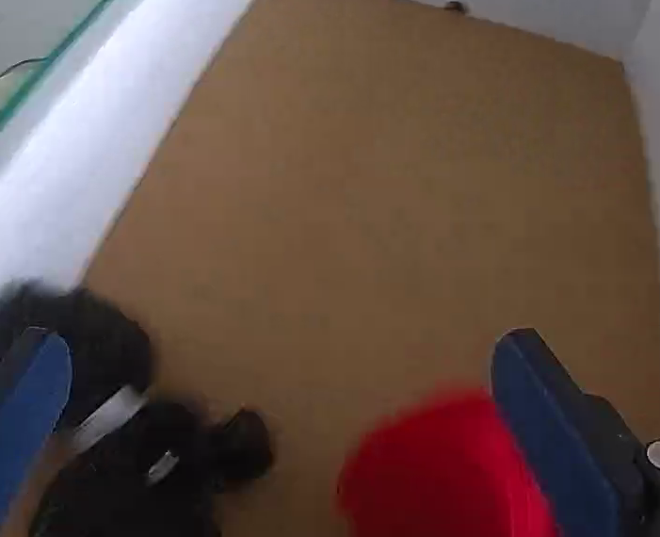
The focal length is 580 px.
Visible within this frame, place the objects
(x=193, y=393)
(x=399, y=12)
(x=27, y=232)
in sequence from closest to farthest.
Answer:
1. (x=27, y=232)
2. (x=193, y=393)
3. (x=399, y=12)

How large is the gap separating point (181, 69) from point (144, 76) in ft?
0.161

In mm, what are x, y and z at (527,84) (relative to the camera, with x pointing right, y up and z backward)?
(135, 118, -359)

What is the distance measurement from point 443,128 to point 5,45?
1289 millimetres

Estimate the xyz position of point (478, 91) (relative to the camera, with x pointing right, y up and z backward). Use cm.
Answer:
(9.6, 10.9, -34.9)

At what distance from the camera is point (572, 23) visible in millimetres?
377

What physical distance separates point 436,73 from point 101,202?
0.733 ft

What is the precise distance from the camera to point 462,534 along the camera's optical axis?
7.37 inches

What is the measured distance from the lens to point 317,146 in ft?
1.015

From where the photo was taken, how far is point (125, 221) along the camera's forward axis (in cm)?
26.9

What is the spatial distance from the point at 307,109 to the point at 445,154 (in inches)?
3.27

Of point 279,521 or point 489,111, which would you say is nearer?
point 279,521

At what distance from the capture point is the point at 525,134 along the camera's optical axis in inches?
13.15

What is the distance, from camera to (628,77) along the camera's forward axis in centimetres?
37.8

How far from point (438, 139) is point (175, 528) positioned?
0.243 meters

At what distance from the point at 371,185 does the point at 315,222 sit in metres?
0.039

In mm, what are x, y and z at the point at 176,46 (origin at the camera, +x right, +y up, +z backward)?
(-77, 111, -270)

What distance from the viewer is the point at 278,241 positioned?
0.904ft

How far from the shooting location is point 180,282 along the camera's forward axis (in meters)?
0.258

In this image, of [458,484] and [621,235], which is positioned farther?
[621,235]

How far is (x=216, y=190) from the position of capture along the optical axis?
0.938 ft

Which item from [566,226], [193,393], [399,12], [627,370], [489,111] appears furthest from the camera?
[399,12]

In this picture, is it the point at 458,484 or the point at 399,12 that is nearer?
the point at 458,484
